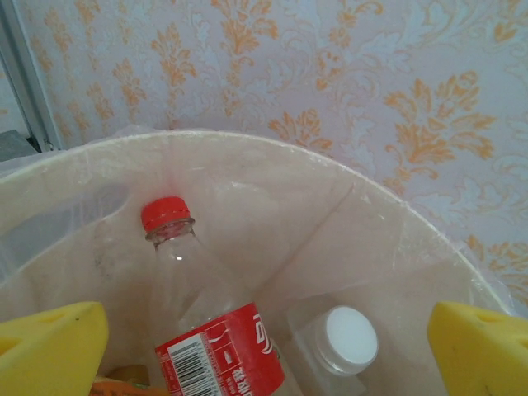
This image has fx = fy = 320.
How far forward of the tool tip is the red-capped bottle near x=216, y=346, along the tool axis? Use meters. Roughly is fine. 0.04 m.
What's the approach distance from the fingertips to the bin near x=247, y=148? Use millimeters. 126 mm.
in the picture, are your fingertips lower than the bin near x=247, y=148 Yes.
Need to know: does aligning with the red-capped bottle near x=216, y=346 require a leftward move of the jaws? Yes.
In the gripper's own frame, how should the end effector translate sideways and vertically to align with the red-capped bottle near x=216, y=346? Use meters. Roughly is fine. Left: 0.03 m; down: 0.07 m.
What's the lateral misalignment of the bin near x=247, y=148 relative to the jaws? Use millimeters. Left: 13 mm.
